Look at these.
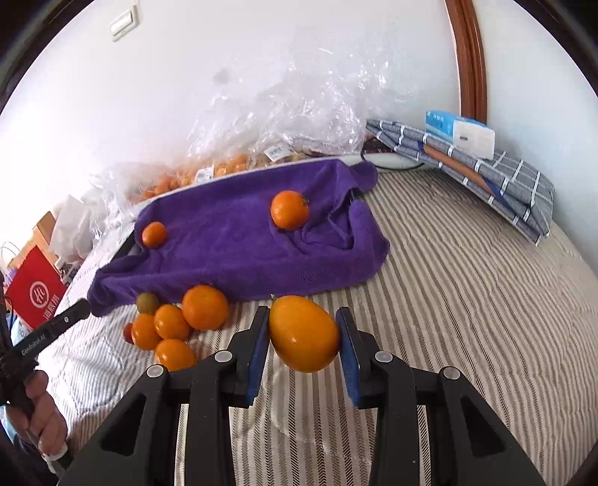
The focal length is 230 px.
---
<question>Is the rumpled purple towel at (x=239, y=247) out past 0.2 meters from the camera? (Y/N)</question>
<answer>Y</answer>
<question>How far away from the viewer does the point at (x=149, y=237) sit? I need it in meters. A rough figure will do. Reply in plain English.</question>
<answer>The estimated depth of the point at (x=149, y=237) from the camera is 0.28 meters.</answer>
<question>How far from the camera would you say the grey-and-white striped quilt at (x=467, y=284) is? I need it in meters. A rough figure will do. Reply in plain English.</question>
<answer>In camera coordinates, the grey-and-white striped quilt at (x=467, y=284) has a depth of 0.16 meters.</answer>
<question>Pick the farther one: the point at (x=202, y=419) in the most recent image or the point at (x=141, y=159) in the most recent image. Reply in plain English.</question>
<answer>Out of the point at (x=202, y=419) in the most recent image and the point at (x=141, y=159) in the most recent image, the one further from the camera is the point at (x=141, y=159) in the most recent image.</answer>
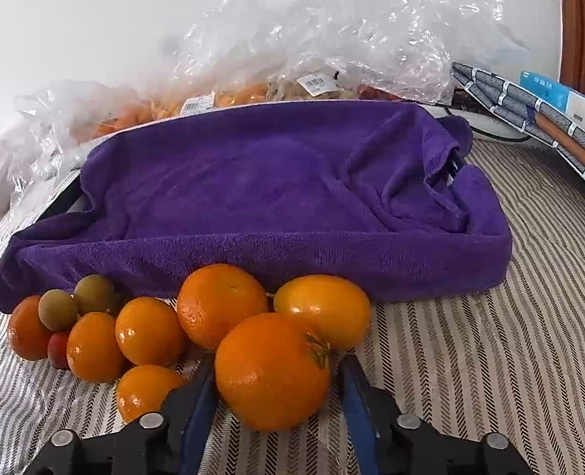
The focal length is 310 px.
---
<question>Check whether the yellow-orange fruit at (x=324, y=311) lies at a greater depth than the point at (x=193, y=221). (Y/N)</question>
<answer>N</answer>
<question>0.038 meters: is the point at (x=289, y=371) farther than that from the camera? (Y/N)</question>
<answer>Y</answer>
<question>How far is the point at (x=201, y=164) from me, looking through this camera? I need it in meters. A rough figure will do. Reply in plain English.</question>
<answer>Seen from the camera, the point at (x=201, y=164) lies at a depth of 0.27 meters.</answer>
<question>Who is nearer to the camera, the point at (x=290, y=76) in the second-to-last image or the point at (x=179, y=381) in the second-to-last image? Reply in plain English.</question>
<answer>For the point at (x=290, y=76) in the second-to-last image versus the point at (x=179, y=381) in the second-to-last image, closer to the camera is the point at (x=179, y=381) in the second-to-last image.</answer>
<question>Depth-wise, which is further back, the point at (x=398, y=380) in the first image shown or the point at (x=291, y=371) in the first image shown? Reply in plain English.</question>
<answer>Comparing the point at (x=398, y=380) in the first image shown with the point at (x=291, y=371) in the first image shown, the object at greater depth is the point at (x=291, y=371) in the first image shown.</answer>
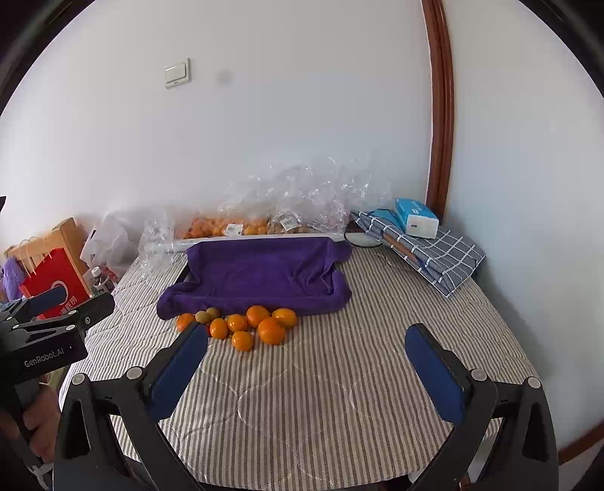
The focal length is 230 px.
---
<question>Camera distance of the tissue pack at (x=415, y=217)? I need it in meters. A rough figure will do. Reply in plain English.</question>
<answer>The tissue pack at (x=415, y=217) lies at roughly 0.52 meters from the camera.</answer>
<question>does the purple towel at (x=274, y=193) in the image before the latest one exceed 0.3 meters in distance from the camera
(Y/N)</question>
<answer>N</answer>
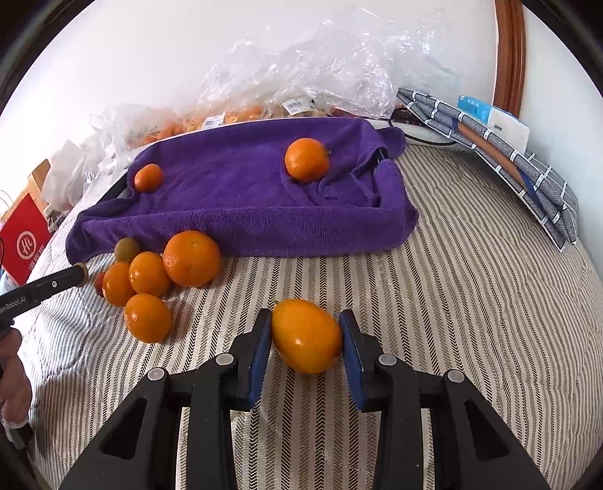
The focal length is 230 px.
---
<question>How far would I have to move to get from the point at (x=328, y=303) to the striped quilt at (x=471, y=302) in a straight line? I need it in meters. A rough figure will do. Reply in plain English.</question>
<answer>The estimated distance from the striped quilt at (x=471, y=302) to the point at (x=328, y=303) is 0.10 meters.</answer>
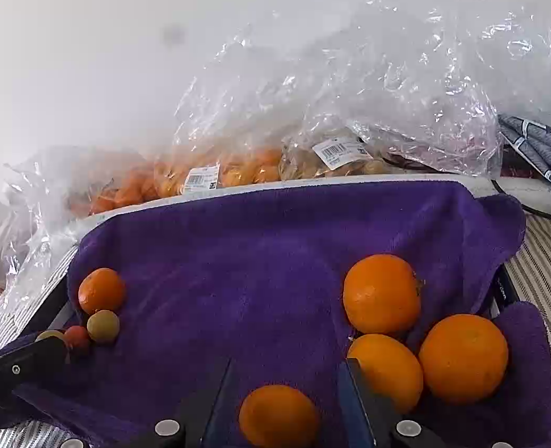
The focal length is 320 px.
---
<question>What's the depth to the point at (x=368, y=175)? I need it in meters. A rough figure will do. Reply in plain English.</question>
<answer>The point at (x=368, y=175) has a depth from the camera of 0.27 meters.</answer>
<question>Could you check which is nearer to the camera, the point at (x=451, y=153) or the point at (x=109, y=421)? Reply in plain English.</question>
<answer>Of the point at (x=451, y=153) and the point at (x=109, y=421), the camera is closer to the point at (x=109, y=421).</answer>
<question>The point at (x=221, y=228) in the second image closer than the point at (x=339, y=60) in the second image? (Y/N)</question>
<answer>Y</answer>
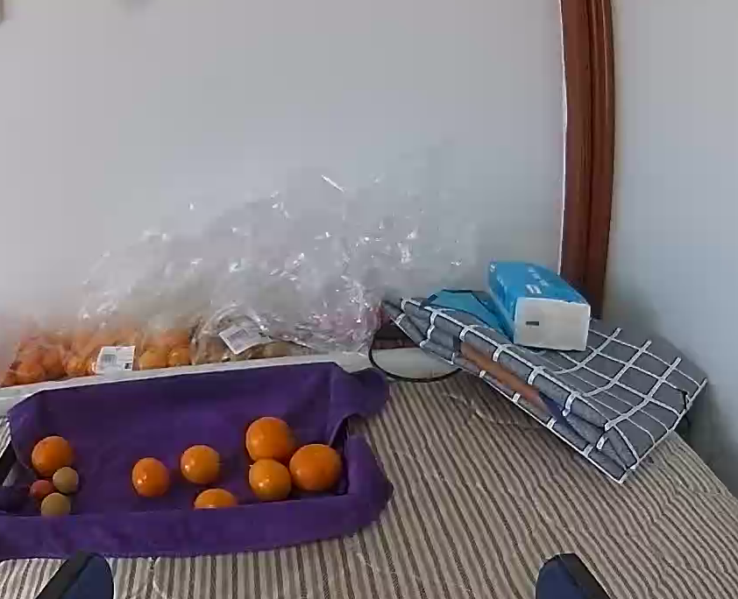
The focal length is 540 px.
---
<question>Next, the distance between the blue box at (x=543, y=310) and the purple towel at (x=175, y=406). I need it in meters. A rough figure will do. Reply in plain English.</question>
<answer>The distance separating the blue box at (x=543, y=310) and the purple towel at (x=175, y=406) is roughly 0.40 meters.</answer>
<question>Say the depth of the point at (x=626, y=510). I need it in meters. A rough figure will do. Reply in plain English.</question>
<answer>In this image, the depth of the point at (x=626, y=510) is roughly 0.38 meters.</answer>
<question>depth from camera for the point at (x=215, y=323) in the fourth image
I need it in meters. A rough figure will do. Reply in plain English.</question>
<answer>The distance between the lens and the point at (x=215, y=323) in the fourth image is 0.13 meters.</answer>
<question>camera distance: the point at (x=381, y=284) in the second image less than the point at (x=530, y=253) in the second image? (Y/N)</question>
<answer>Y</answer>
